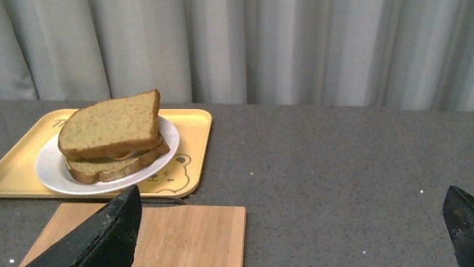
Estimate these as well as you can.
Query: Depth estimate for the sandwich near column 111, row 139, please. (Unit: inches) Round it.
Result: 19 in
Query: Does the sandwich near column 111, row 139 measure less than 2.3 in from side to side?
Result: no
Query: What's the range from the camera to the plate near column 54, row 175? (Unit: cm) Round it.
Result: 50 cm
